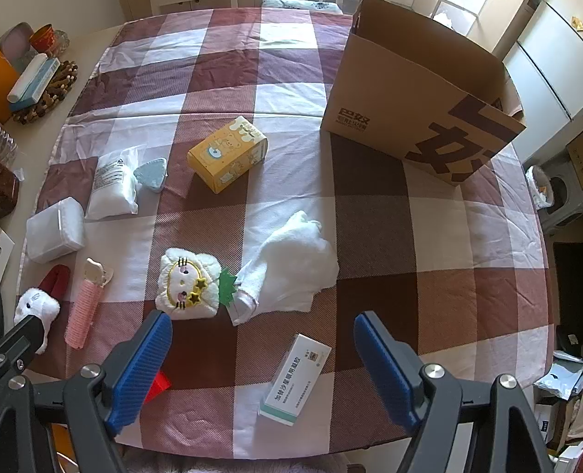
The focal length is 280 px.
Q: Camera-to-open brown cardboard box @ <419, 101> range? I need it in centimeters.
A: ~25.3 cm
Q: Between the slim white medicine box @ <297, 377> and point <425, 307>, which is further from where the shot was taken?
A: point <425, 307>
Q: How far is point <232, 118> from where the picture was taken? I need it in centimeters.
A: ~32.0 cm
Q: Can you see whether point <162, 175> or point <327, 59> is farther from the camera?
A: point <327, 59>
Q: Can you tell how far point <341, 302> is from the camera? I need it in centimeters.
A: ~29.6 cm
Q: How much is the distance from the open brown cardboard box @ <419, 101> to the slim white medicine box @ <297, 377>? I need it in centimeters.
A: ~30.8 cm
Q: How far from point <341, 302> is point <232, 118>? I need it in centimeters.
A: ~25.3 cm
